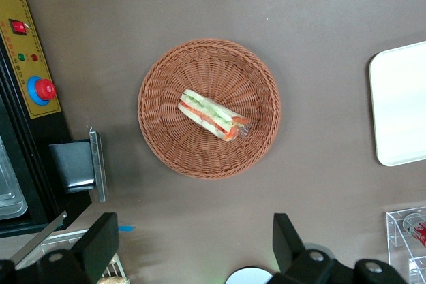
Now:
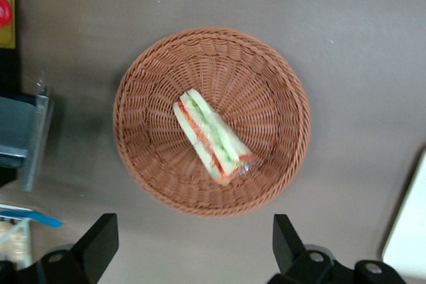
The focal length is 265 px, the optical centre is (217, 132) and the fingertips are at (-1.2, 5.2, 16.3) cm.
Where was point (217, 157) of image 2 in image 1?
[218, 123]
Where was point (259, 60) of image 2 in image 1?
[222, 52]
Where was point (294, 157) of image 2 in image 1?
[273, 107]
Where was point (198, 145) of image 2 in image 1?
[203, 122]
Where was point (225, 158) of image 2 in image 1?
[223, 122]
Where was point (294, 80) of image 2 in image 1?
[250, 54]
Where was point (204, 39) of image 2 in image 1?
[180, 53]
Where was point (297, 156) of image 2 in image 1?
[275, 106]
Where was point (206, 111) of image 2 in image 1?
[200, 99]
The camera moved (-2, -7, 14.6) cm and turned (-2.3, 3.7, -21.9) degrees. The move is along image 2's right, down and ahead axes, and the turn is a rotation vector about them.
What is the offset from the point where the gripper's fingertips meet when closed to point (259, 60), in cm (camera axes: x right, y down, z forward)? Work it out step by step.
Same point in image 1: (222, 52)
Lens distortion: small
With the camera's turn undone = (222, 52) rotated by (2.3, -3.7, 21.9) degrees = (237, 45)
Disparity in x = 237 − 259 = -22 px
Pixels from centre = 237 − 217 = 20 px
Depth = (focal length × move right − pixels from centre × move ahead) / disparity = (265 × (-2) − 20 × 14.6) / (-22) = (-530 − 292) / (-22) = -822 / (-22) = 37.4 cm
Right of the camera = (x − centre x) × depth / focal length = (259 − 217) × 37.4 / 265 = 5.9 cm
Down from the camera = (y − centre y) × depth / focal length = (60 − 132) × 37.4 / 265 = -10.2 cm
Offset = (right, down, depth) − fingertips = (5.9, -10.2, 37.4) − (-1.2, 5.2, 16.3) = (7.1, -15.4, 21.1) cm
Is that point where the fingertips would close? no
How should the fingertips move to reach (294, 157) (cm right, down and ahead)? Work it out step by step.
Same point in image 1: (273, 107)
Lens distortion: small
With the camera's turn undone = (273, 107) rotated by (2.3, -3.7, 21.9) degrees = (263, 116)
Disparity in y = 116 − 157 = -41 px
Pixels from centre = 116 − 132 = -16 px
Depth = (focal length × move down − pixels from centre × move ahead) / disparity = (265 × (-7) − (-16) × 14.6) / (-41) = (-1855 − (-233.6)) / (-41) = -1621.4 / (-41) = 39.5 cm
Right of the camera = (x − centre x) × depth / focal length = (294 − 217) × 39.5 / 265 = 11.5 cm
Down from the camera = (y − centre y) × depth / focal length = (157 − 132) × 39.5 / 265 = 3.7 cm
Offset = (right, down, depth) − fingertips = (11.5, 3.7, 39.5) − (-1.2, 5.2, 16.3) = (12.7, -1.5, 23.2) cm
Is that point where the fingertips would close? no
